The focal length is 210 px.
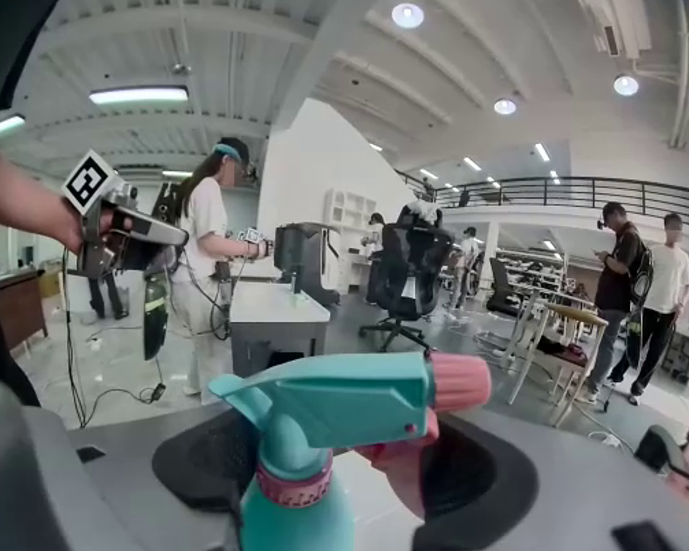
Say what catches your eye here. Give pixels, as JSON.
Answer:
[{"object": "spray bottle", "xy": [299, 507]}]

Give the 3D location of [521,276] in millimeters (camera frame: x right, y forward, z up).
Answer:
(4678, 4615, 82)

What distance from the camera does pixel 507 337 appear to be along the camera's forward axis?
238.3cm

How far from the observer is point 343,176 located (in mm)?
3839

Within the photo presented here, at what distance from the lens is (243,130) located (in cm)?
274.7

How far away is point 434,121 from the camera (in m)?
6.108

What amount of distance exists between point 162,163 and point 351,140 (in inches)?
176.36

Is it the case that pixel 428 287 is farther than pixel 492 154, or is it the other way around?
pixel 492 154

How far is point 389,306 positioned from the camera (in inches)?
62.48

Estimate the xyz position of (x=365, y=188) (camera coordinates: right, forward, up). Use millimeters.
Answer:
(421, 4102, 1769)

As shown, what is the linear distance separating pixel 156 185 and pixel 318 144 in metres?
4.207

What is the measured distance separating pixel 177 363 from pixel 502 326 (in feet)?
14.387

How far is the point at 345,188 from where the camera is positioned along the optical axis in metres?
3.899

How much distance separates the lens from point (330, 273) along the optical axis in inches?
111.06

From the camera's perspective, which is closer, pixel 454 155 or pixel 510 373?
pixel 510 373

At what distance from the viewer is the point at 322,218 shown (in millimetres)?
3766

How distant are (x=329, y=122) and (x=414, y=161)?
209.49 inches

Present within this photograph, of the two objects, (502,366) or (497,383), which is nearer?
(497,383)
